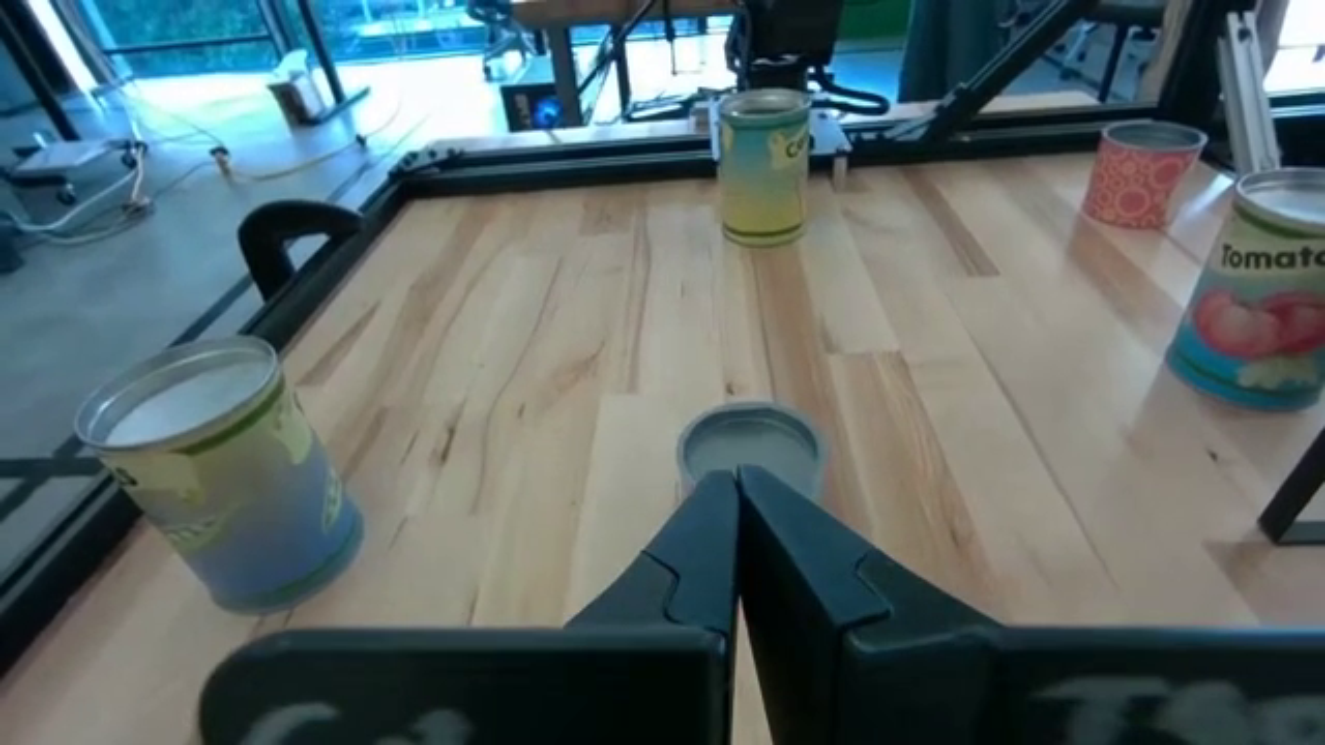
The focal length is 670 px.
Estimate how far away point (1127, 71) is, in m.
2.50
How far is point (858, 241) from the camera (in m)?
0.51
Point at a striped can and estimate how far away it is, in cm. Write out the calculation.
Location: (760, 114)
Endpoints: (763, 90), (763, 245)
Apparent size = 245 - 90 = 155 px
Real size ~ 11.4 cm
Distance = focal length * real size / apparent size = 670 * 11.4 / 155 = 49.3 cm
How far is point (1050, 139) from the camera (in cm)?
60.9
